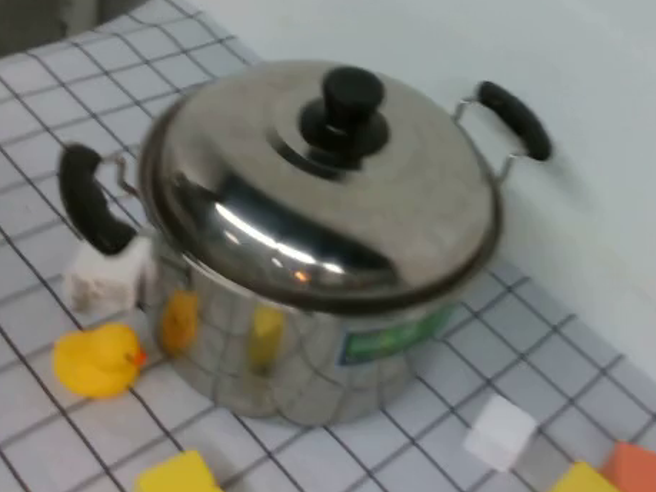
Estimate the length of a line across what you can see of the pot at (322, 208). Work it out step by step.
Actual span ≈ 29.5 cm
Edge pixels: (146, 311), (546, 134)
Apparent span = √((546 - 146)² + (311 - 134)²) = 437 px
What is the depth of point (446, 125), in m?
0.57
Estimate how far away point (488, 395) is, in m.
0.62
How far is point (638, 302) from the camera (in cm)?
66.0
